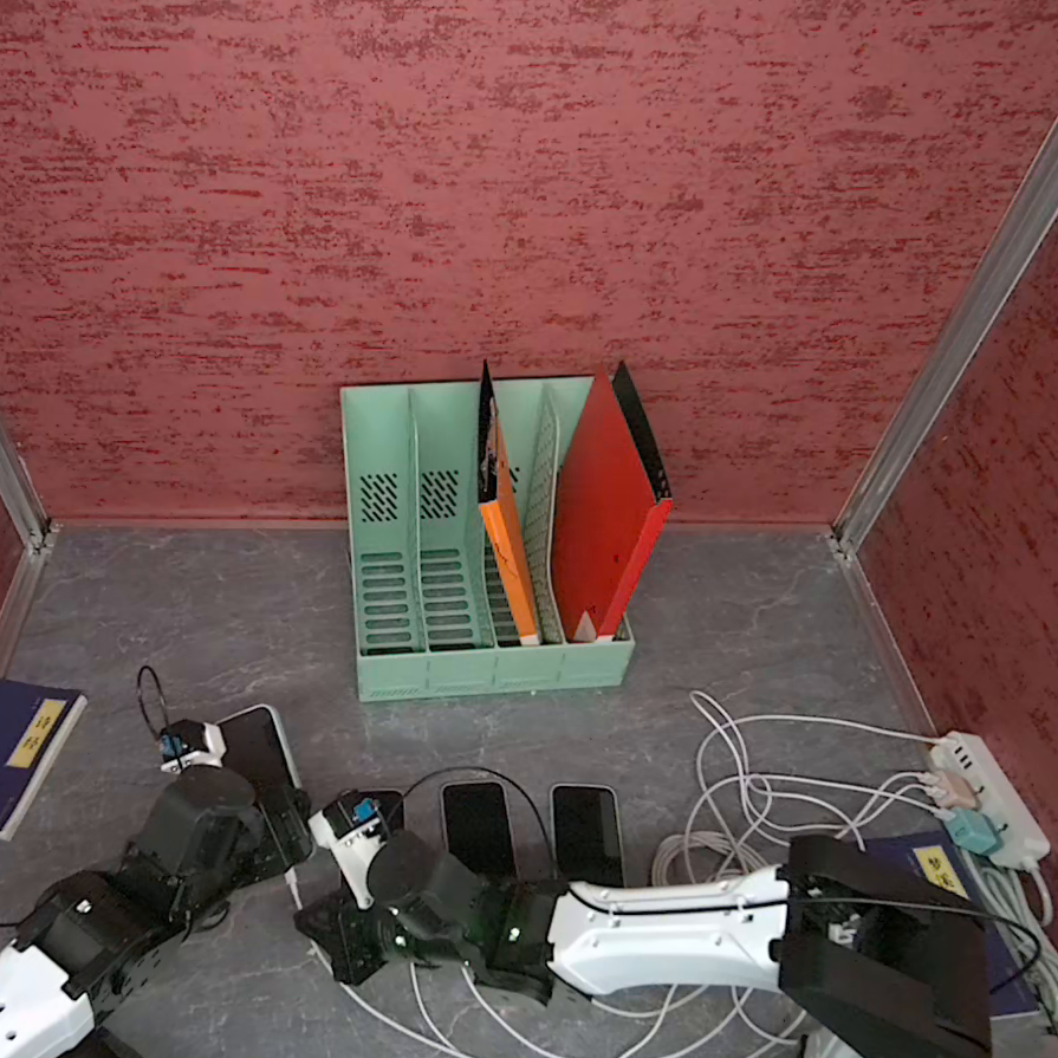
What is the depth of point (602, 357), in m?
1.053
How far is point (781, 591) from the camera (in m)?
1.166
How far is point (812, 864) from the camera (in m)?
0.487
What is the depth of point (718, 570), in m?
1.189
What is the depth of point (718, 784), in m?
0.962
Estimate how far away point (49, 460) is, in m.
1.182
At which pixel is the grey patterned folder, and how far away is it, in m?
(546, 435), 1.049 m
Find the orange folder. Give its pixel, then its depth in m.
(495, 499), 0.829 m
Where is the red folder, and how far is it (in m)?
(605, 553), 0.925 m
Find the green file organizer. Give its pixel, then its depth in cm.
(434, 618), 112.8 cm
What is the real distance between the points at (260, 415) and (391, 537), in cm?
23.8
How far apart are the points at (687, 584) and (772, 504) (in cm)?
19.8
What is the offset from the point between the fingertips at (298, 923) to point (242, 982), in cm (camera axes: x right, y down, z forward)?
-6.0, 7.5, 4.7
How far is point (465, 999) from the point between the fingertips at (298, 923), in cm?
18.4
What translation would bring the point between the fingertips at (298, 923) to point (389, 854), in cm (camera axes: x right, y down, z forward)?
8.7, -10.5, -13.9
